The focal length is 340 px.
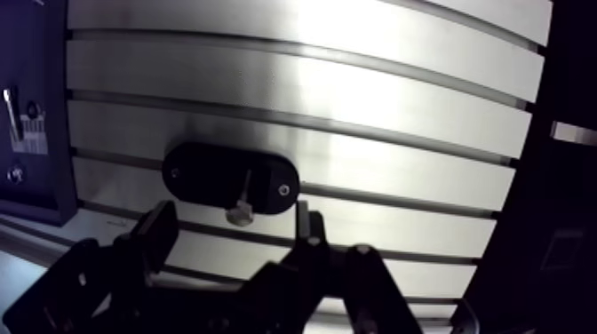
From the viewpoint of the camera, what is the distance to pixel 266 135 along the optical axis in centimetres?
24.1

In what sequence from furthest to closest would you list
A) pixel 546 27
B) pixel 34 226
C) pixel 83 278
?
pixel 34 226 → pixel 546 27 → pixel 83 278

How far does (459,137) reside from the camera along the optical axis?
0.24 meters

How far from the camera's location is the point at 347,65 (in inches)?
8.79

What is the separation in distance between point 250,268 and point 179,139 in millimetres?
124

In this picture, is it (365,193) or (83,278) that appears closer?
(83,278)

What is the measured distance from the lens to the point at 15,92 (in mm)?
220

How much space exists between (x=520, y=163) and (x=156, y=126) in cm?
30.2

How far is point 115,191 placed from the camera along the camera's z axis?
0.26 meters

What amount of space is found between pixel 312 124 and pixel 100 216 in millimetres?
203

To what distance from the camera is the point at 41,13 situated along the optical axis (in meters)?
0.20

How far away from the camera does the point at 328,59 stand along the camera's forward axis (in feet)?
0.73

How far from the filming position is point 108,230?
0.901 feet

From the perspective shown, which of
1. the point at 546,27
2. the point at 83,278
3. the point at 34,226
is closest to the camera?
the point at 83,278

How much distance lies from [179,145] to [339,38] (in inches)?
5.43

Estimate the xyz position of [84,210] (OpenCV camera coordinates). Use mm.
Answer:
(-193, 31, 268)

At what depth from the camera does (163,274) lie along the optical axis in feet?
0.95

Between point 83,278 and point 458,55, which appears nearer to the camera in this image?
point 83,278

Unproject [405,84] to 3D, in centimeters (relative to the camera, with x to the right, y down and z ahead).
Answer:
(7.8, -6.5, 22.6)

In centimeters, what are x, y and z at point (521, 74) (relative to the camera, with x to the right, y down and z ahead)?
(18.0, -8.1, 21.8)

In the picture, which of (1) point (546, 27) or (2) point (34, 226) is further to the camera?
(2) point (34, 226)

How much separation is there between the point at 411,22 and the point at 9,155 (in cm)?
36.7

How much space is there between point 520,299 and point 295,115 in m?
1.83
